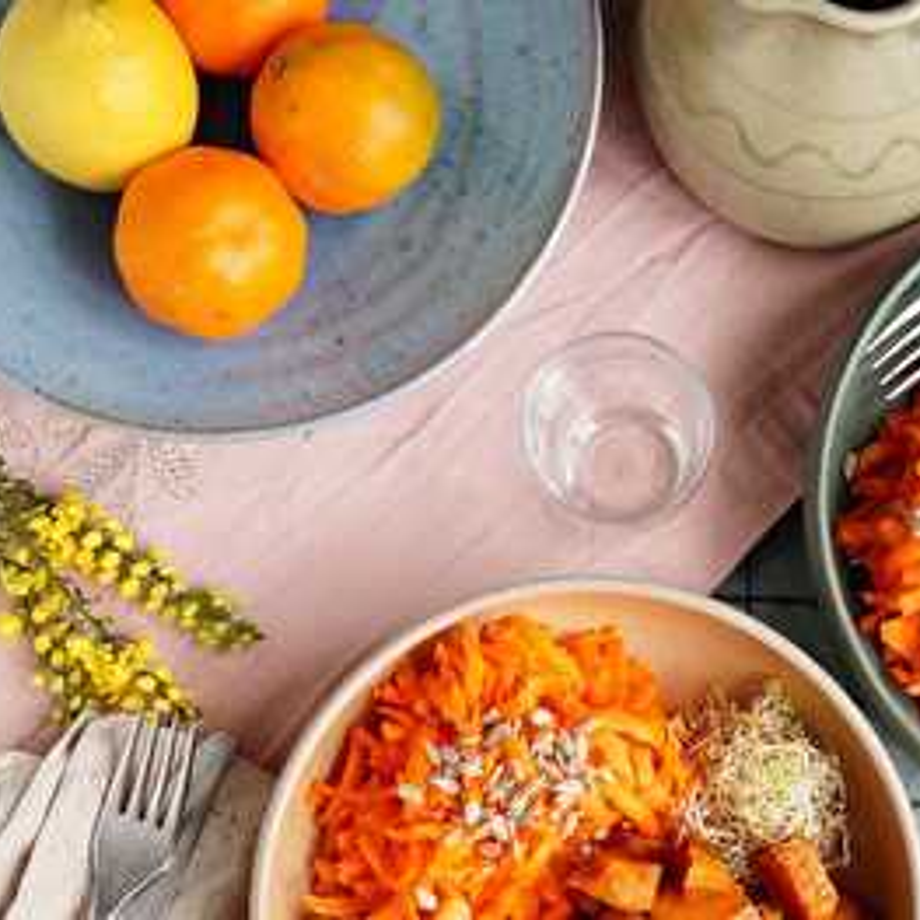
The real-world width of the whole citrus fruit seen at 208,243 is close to 5.3 cm.
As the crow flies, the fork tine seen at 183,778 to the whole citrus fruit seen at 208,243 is 18.2 cm.
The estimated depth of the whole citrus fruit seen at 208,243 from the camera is 88.3 cm.
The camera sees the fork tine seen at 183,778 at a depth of 97.3 cm.
